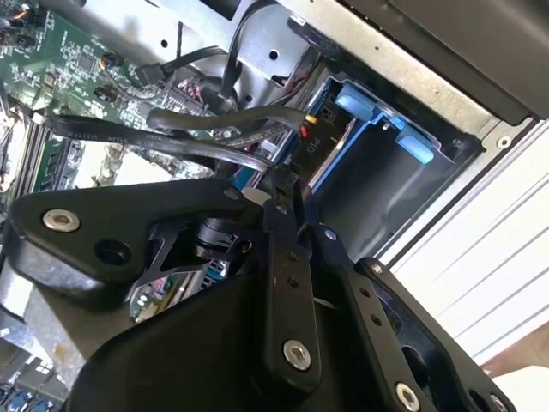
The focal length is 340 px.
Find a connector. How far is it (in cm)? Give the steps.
Location: (149, 73)
Edge pixels: (138, 78), (162, 69)
Apparent size = √((162 - 138)² + (78 - 69)²) = 26 px
Physical size ≈ 1.9 cm
Depth = focal length · physical size / apparent size = 340 · 1.9 / 26 = 24.8 cm
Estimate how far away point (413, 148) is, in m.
0.143
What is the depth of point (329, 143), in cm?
15.0
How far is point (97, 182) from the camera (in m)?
0.331
